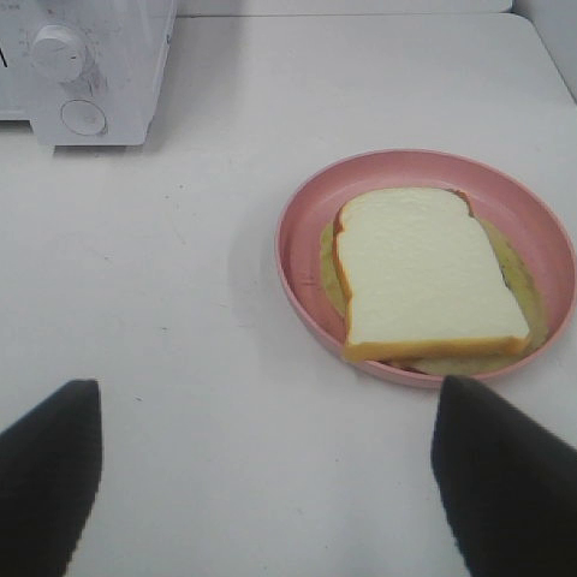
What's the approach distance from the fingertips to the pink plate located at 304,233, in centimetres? 33.2 cm
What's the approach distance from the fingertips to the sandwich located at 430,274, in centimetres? 24.9 cm
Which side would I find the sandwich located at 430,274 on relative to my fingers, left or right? right
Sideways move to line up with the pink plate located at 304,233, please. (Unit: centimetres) right by 3.5 cm
